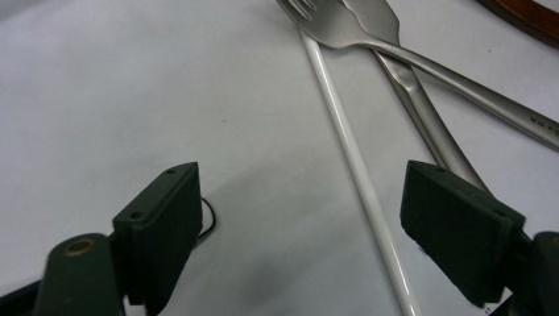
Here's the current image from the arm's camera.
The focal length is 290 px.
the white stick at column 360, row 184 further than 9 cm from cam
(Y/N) Y
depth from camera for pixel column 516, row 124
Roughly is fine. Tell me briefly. That's 14 cm.
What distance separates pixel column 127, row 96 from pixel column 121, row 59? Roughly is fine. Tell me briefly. It's about 2 cm.
